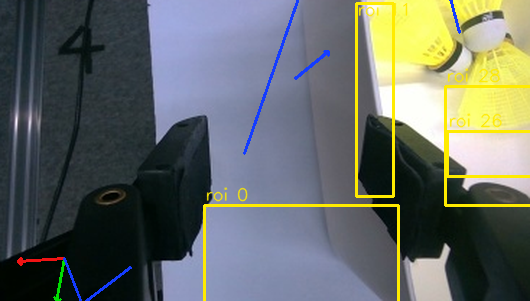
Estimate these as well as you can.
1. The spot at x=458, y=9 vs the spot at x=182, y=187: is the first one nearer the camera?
no
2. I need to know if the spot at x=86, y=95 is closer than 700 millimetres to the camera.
no
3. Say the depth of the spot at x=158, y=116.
259 millimetres
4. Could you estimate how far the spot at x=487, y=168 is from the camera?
252 millimetres
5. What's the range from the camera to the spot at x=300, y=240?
248 millimetres
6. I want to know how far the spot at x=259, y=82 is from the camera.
262 millimetres
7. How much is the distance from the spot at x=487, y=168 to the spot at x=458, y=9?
127 millimetres
